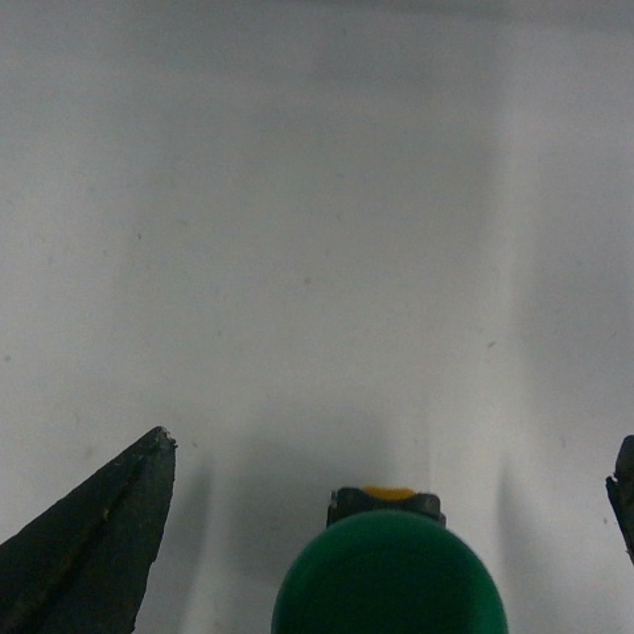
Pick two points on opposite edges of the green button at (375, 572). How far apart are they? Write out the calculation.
Real span ≈ 3.5 cm
Edges: (288, 572), (488, 572)
Apparent span = 488 - 288 = 200 px
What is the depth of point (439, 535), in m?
0.092
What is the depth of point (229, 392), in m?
0.175
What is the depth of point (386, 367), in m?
0.177
